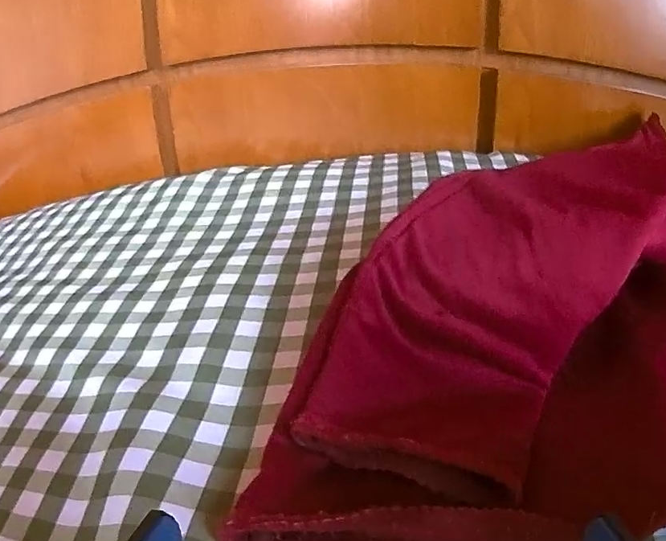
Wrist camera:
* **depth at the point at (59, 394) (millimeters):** 243
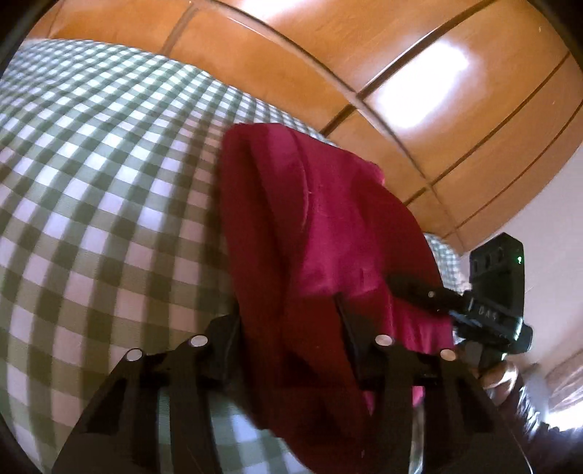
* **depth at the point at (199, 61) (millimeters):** 294
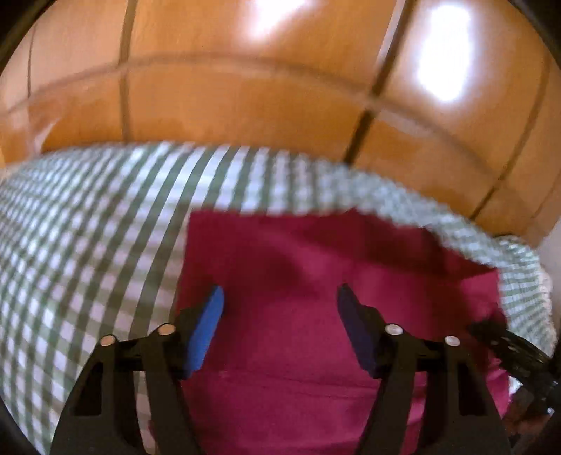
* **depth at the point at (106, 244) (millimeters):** 156
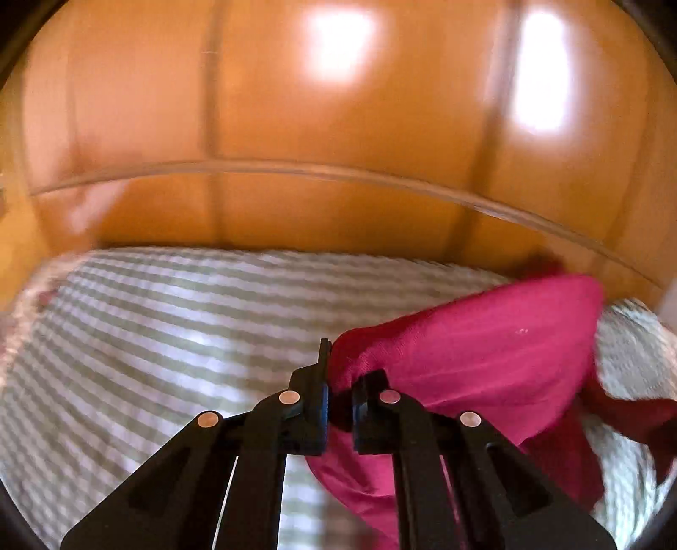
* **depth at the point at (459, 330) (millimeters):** 129
